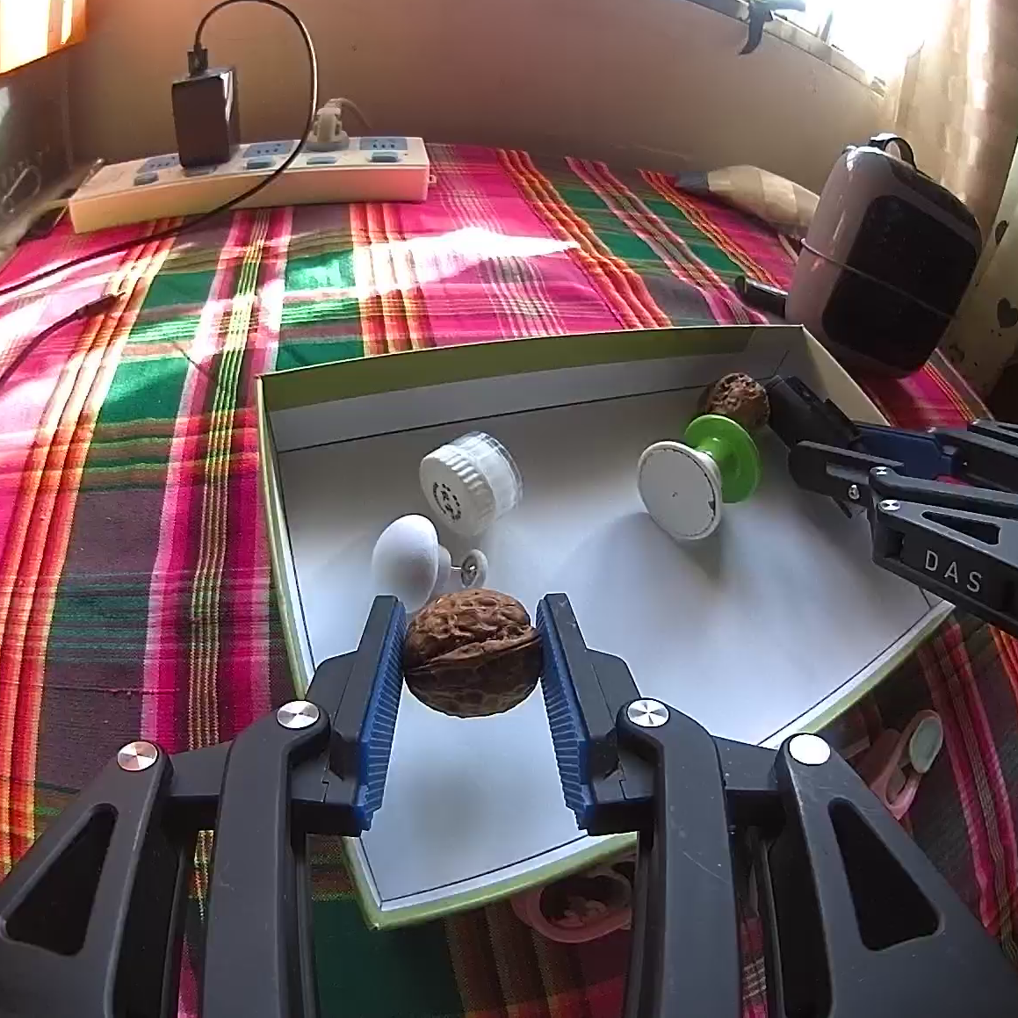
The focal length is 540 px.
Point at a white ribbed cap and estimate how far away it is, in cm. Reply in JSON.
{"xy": [471, 483], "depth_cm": 14.6}
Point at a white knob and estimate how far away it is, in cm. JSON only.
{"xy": [418, 551], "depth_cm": 13.2}
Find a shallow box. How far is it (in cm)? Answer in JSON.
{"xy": [732, 650], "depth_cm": 14.9}
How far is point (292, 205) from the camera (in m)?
0.303
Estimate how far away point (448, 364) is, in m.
0.173
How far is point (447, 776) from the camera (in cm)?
11.9
